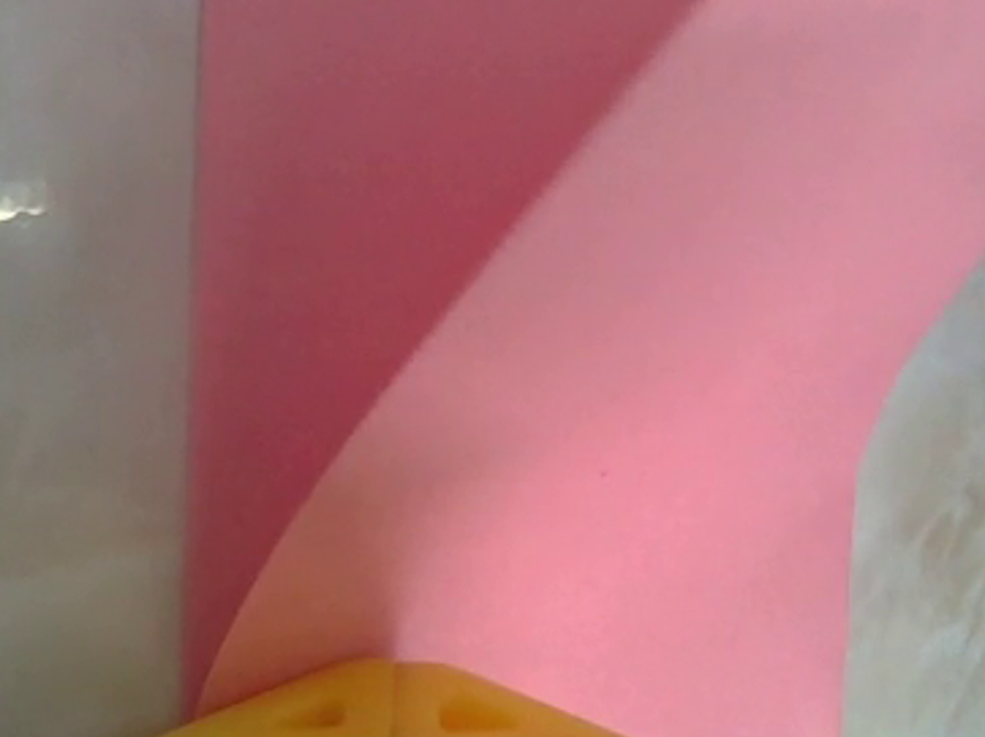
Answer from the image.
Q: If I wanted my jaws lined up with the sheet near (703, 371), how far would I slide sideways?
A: 0.028 meters right
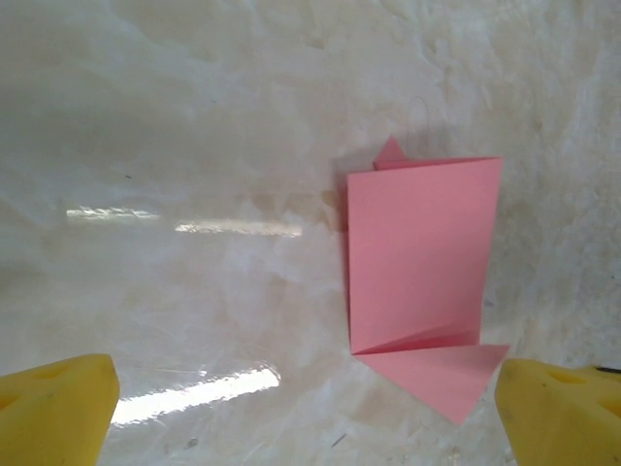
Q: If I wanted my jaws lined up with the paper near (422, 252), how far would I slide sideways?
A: 0.061 meters right
